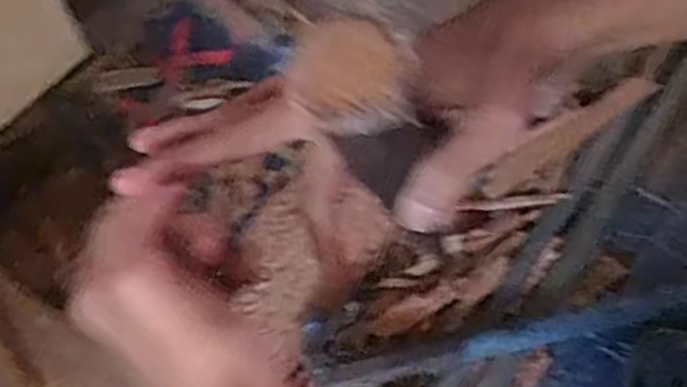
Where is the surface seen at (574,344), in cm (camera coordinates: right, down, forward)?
(19.2, 12.6, 64.2)

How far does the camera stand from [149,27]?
32.06 inches

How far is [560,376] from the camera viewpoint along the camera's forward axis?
643 mm

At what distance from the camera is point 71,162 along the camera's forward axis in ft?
2.551

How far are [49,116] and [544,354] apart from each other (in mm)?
521

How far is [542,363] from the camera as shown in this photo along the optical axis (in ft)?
2.126

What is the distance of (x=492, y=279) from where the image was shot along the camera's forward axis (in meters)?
0.668

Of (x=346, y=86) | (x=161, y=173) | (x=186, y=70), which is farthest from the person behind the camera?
(x=186, y=70)

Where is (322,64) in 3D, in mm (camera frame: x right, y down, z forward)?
(-7, -42, 255)

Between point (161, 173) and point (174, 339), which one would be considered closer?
point (174, 339)

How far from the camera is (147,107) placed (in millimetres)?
806

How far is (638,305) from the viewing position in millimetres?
661

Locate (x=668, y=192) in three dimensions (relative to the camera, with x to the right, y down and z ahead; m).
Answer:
(0.296, 0.000, 0.714)

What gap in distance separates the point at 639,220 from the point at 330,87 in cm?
53.1

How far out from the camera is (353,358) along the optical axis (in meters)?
0.618

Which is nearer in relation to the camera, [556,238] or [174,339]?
[174,339]

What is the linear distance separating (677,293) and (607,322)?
2.87 inches

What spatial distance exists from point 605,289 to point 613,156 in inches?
5.01

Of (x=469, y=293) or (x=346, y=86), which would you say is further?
(x=469, y=293)

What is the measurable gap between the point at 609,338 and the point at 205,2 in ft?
1.717

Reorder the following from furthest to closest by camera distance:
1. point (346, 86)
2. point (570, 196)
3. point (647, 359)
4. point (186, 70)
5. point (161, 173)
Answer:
point (186, 70), point (570, 196), point (647, 359), point (161, 173), point (346, 86)

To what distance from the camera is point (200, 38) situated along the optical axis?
2.707 feet

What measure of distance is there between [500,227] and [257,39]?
1.084ft
